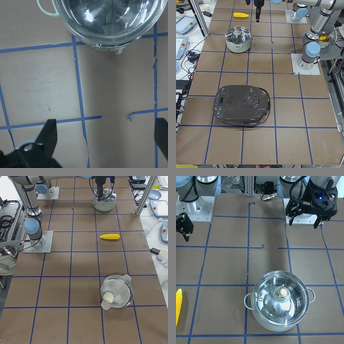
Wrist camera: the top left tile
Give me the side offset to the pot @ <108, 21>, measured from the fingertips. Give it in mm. right: 20
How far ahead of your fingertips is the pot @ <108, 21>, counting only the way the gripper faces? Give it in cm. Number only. 31.0
